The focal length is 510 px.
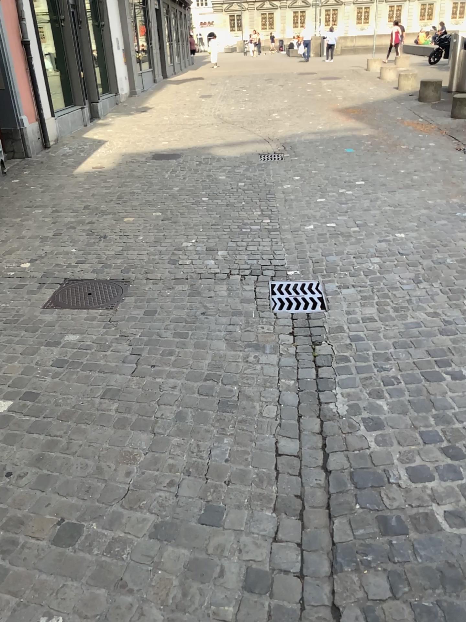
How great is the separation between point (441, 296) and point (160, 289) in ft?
6.34

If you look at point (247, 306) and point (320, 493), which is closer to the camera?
point (320, 493)

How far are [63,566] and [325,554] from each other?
88 cm

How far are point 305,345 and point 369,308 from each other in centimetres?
62

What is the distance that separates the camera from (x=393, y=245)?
426 centimetres

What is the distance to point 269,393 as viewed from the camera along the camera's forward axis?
8.47 ft

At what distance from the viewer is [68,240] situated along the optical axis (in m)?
4.68

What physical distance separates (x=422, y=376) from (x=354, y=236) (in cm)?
217

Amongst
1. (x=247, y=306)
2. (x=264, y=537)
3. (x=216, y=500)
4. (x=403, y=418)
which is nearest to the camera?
(x=264, y=537)

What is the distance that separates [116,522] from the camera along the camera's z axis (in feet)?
6.17

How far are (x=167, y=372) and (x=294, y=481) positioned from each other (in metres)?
1.00

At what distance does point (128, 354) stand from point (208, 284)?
1054mm

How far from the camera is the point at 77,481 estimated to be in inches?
81.2

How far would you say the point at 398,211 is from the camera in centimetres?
497

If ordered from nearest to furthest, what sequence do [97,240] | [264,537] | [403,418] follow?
[264,537] → [403,418] → [97,240]

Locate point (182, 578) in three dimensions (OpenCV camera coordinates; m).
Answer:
(-0.16, 0.89, 1.68)

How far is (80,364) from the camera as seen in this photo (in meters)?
2.84

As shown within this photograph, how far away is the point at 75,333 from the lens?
10.4 ft

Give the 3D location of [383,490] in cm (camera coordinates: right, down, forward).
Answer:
(58, 71, 196)

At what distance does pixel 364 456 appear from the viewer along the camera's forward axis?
7.03 ft

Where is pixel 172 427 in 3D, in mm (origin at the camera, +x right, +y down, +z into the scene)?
(-273, 565, 2359)

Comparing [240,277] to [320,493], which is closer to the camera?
[320,493]
